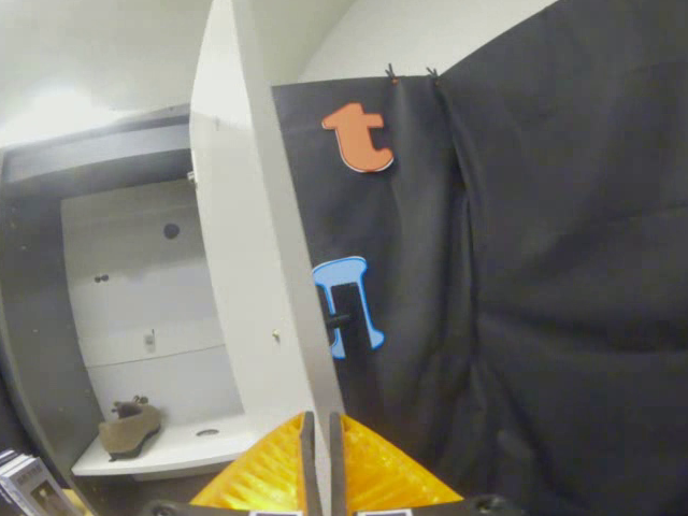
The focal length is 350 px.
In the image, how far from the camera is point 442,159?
3.497ft

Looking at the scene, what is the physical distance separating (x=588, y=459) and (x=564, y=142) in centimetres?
96.2

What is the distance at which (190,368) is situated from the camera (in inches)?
27.73

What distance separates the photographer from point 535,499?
77.4 cm

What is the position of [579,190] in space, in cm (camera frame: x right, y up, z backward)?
(56.9, 19.2, -69.8)

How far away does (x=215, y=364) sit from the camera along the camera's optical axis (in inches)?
28.63

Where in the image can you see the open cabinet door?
(251, 228)

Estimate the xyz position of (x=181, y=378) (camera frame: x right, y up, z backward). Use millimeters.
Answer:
(-365, -311, -690)

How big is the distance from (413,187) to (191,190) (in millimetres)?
638

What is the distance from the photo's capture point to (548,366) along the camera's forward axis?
80.3 cm

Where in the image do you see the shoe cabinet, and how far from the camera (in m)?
(143,303), 0.696 m

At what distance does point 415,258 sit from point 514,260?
0.955 ft

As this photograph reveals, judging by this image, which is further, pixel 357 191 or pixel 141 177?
pixel 357 191

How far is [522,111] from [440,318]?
73.7 cm

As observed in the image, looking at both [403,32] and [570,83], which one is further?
[403,32]

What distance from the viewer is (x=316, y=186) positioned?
1001mm

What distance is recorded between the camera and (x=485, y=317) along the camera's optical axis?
1.025 metres

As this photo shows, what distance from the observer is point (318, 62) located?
208.8 cm
